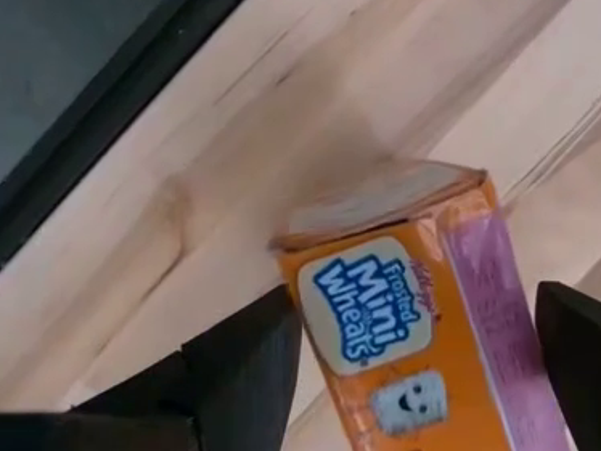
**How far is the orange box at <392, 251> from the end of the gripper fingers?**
1.8 centimeters

